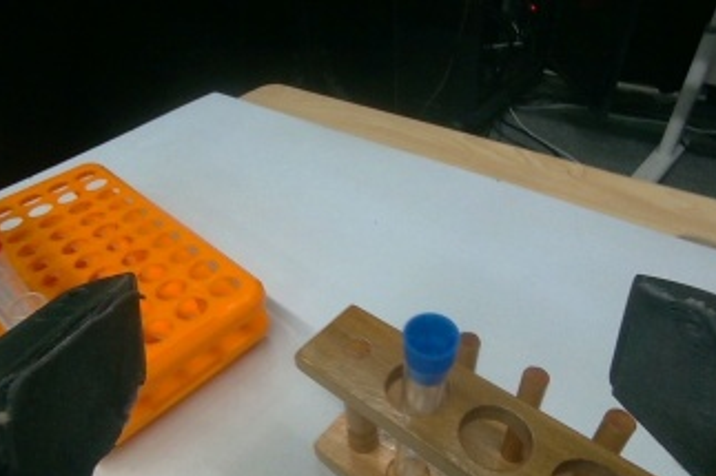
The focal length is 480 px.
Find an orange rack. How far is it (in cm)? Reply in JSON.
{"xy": [80, 229], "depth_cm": 33.3}
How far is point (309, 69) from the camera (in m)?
1.670
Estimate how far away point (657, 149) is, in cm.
148.8
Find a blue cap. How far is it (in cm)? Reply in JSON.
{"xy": [431, 330], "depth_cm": 14.2}
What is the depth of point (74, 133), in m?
1.100
